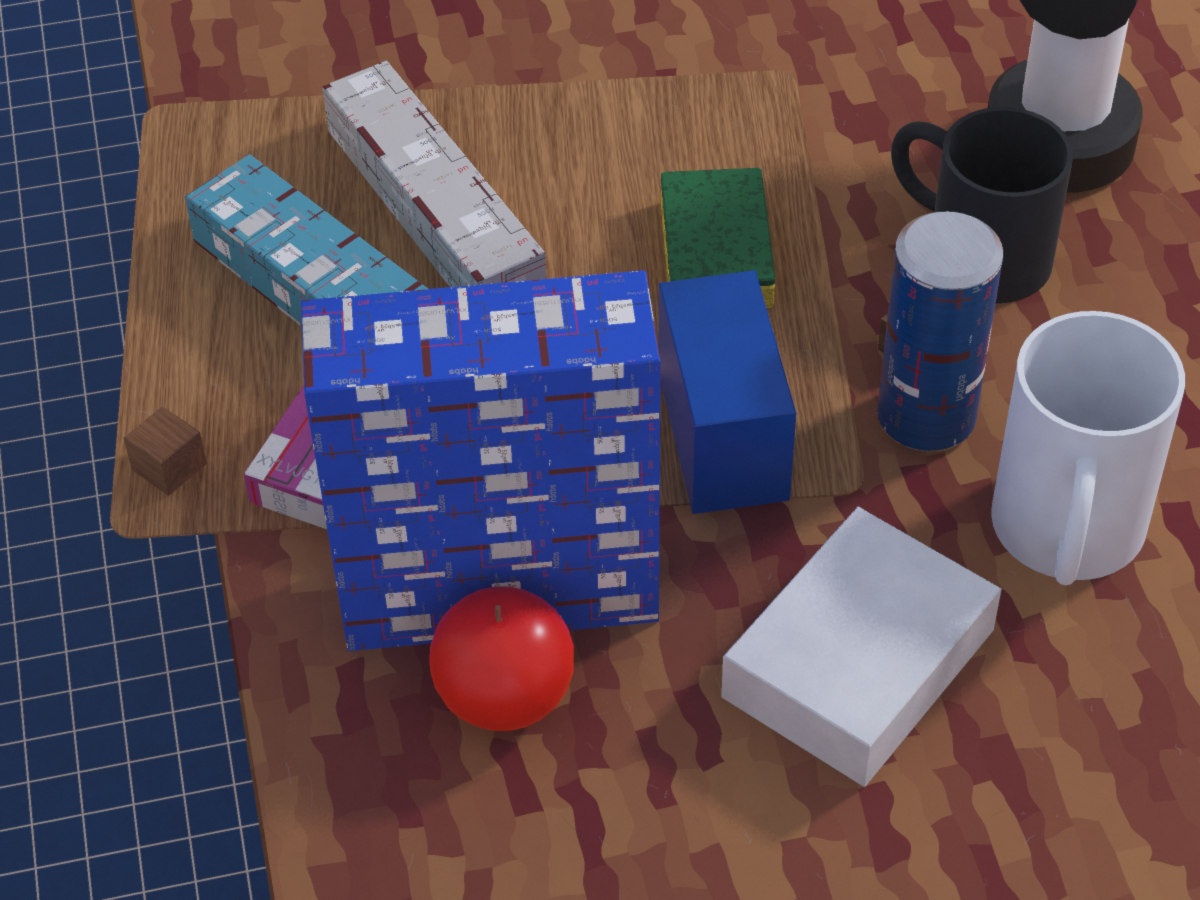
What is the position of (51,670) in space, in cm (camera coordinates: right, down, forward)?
(-49.1, 19.7, 216.2)

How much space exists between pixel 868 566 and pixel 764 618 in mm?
61

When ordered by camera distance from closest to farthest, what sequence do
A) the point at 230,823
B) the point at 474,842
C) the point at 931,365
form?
the point at 474,842 < the point at 931,365 < the point at 230,823

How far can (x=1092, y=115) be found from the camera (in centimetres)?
138.4

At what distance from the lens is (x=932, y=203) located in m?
1.37

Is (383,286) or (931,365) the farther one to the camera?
(383,286)

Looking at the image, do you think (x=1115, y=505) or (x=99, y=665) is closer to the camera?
(x=1115, y=505)

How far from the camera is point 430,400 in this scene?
1.07 meters

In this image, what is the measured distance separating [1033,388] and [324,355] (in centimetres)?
37.3

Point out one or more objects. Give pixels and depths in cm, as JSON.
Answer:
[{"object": "block", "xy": [165, 450], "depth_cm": 125.5}, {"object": "can", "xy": [938, 330], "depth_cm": 120.7}]

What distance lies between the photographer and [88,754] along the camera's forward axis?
210.5 cm

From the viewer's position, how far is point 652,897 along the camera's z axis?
44.05 inches

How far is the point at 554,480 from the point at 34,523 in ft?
4.12

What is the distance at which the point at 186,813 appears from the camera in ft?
6.78

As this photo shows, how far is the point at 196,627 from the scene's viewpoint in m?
2.19

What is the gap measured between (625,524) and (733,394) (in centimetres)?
10.5

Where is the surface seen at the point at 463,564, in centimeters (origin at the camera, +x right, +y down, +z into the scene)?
(-6.6, 5.5, 116.3)

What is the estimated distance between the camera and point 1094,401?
1239 millimetres
